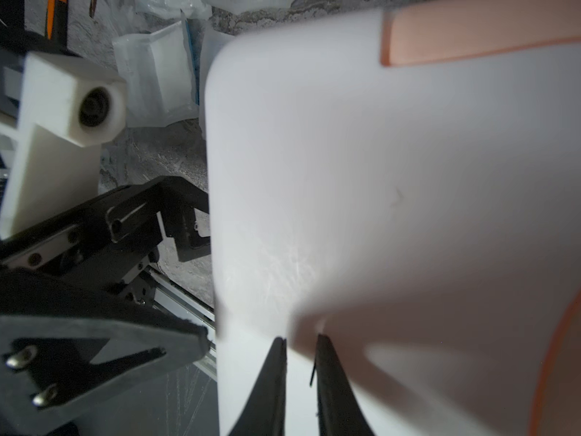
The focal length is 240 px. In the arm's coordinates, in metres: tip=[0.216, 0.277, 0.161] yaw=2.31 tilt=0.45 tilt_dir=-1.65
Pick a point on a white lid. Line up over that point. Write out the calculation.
White lid: at (419, 170)
Spot straight below the gripper: (308, 347)
Error right in the image ~ 0.035 m
Error up in the image ~ 0.065 m
Image right, in the arm's axes = (cos(yaw), sin(yaw)) = (cos(2.31), sin(2.31)) = (-0.674, 0.739)
Image up, in the arm's axes = (-sin(yaw), cos(yaw)) = (-0.739, -0.674)
Move = error right * image right + error up * image up = 0.035 * (-0.674, 0.739) + 0.065 * (-0.739, -0.674) = (-0.072, -0.018) m
Target = tip + move = (0.216, 0.277) + (-0.072, -0.018) = (0.144, 0.259) m
Length of the move = sqrt((-0.072)**2 + (-0.018)**2) = 0.074 m
Lined up before the move (within 0.02 m)? 0.074 >= 0.02, so no
